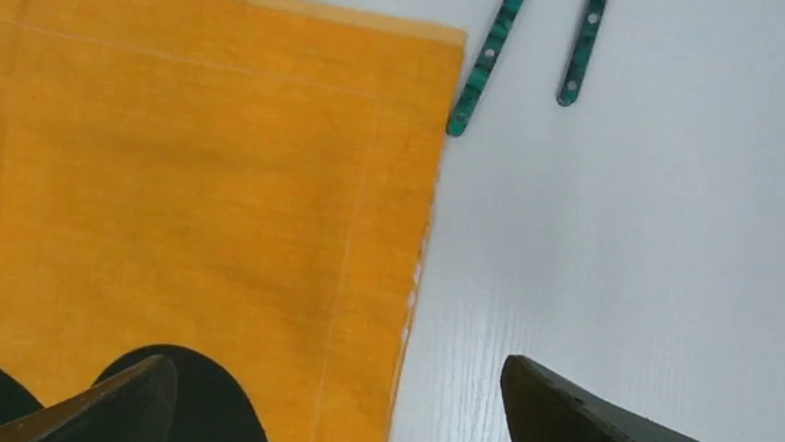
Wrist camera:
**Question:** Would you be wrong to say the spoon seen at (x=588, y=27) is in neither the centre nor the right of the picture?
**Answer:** Yes

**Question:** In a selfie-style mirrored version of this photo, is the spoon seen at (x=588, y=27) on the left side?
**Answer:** Yes

